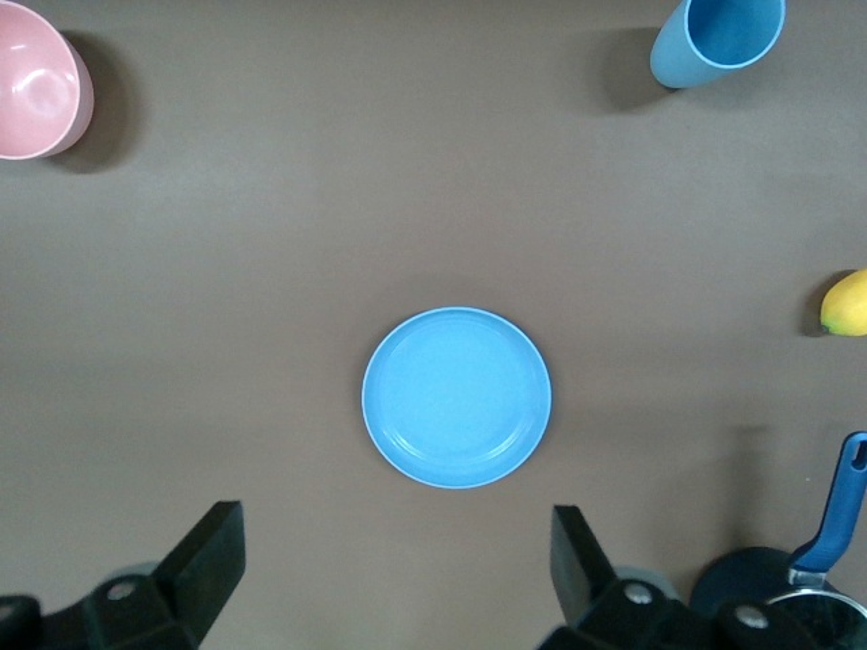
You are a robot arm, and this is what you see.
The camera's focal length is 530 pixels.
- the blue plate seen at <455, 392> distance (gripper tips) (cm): 40
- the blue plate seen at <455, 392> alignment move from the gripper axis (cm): right 3 / down 6
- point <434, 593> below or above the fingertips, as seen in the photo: below
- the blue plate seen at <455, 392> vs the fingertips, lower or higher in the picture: higher
